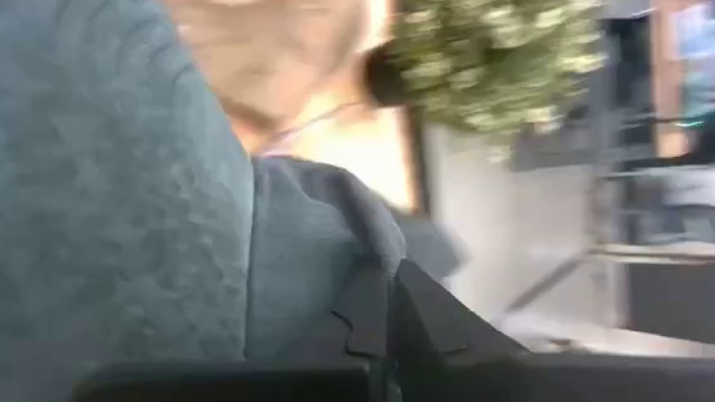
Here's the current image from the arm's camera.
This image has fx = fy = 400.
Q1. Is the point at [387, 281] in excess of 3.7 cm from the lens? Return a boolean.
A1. True

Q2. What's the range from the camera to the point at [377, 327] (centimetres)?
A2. 6.9 cm, roughly.

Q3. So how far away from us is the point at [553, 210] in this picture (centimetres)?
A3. Roughly 312.9 cm from the viewpoint.

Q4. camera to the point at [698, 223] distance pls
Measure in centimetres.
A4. Close to 298.4 cm.

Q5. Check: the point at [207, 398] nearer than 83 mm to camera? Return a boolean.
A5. True

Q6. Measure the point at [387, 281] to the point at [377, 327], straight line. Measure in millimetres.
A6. Just about 23 mm.

